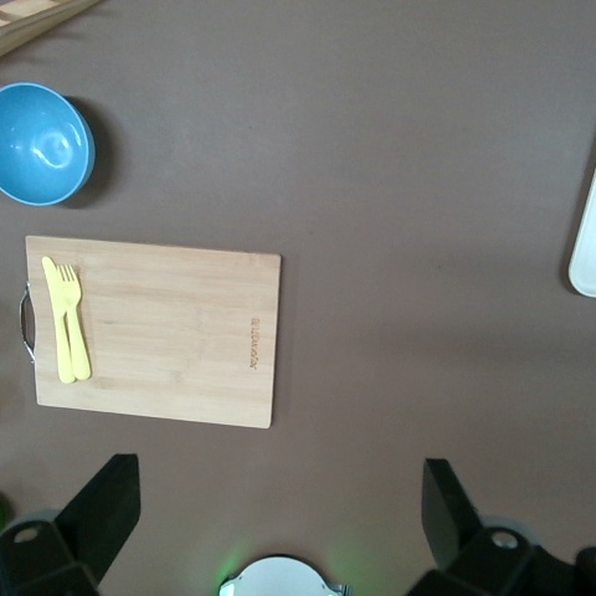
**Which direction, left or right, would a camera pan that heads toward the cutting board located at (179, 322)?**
left

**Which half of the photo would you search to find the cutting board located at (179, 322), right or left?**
left

